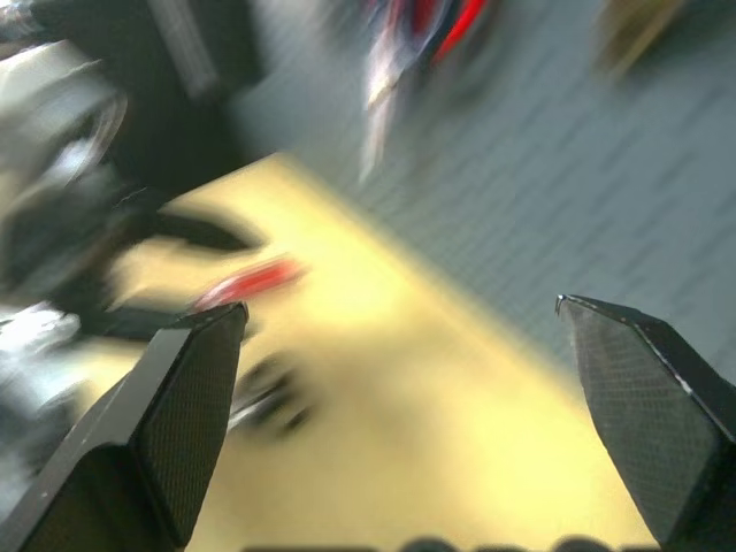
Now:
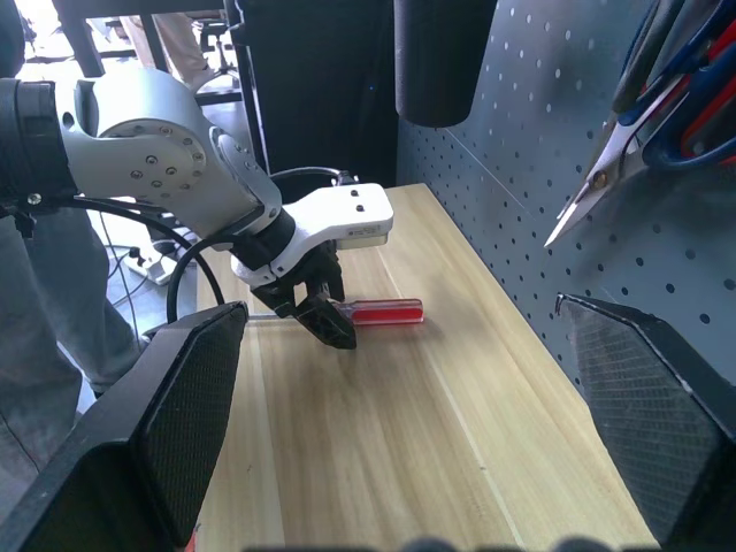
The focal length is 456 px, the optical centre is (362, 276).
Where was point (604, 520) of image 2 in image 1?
[525, 355]
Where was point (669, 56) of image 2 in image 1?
out of view
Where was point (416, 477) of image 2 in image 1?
[359, 381]
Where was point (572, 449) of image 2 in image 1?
[487, 309]
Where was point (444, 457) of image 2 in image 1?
[379, 355]
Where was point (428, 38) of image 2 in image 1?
out of view
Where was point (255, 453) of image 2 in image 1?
hidden
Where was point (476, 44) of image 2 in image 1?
out of view
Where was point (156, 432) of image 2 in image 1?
on the gripper
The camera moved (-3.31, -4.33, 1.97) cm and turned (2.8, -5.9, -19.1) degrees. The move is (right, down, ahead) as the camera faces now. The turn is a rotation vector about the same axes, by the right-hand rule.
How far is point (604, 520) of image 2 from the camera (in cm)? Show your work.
Match in image 1: (525, 355)
Lens distortion: small
Corrected for the turn = (525, 355) rotated by (-2.8, 5.9, 19.1) degrees = (541, 441)
Parallax in y = 441 - 520 = -79 px
Pixels from centre = 441 - 276 = 165 px
Depth = (focal length * move down - pixels from centre * move ahead) / parallax = (456 * (-4.33) - 165 * 1.97) / (-79) = (-1974.48 - 325.05) / (-79) = -2299.53 / (-79) = 29.1 cm
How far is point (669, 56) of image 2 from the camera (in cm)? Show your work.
Match in image 1: out of view, so can't triangulate
Depth: about 20.0 cm
